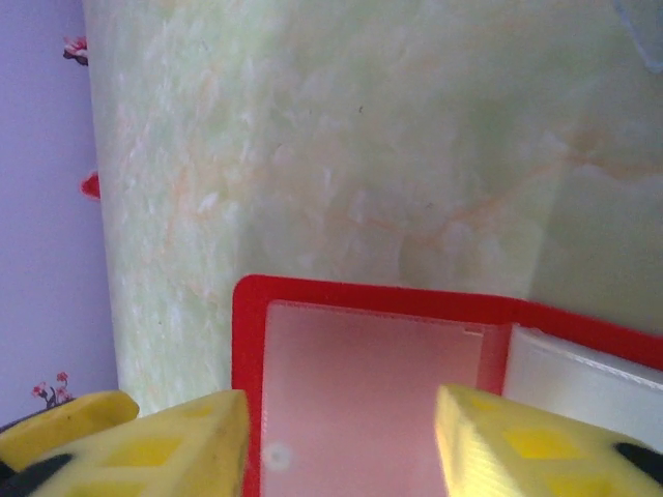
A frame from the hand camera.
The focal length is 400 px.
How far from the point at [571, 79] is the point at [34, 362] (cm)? roughly 63.0 cm
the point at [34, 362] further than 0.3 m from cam yes
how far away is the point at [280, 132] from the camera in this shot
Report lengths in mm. 176 mm or so.
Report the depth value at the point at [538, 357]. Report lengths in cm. About 9.9 cm.
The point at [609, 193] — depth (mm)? That's 85 mm.
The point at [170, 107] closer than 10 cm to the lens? no
